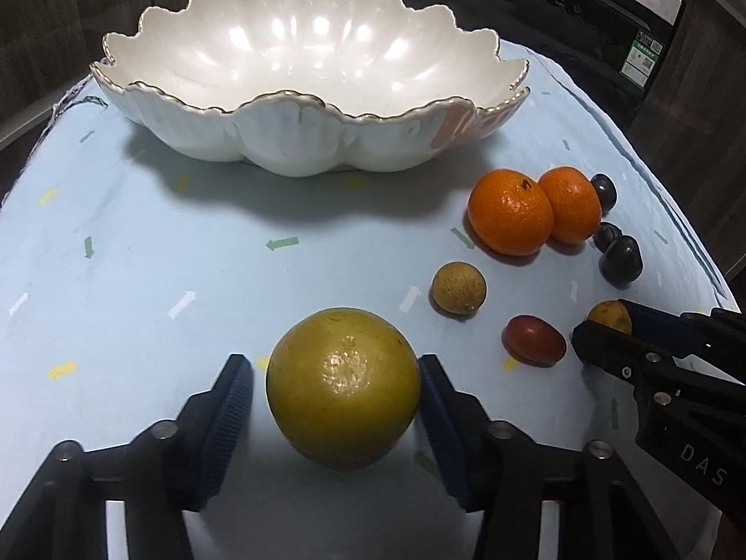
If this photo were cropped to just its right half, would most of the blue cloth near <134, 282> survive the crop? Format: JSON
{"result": "no"}

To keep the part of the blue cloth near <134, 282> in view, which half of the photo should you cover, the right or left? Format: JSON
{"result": "right"}

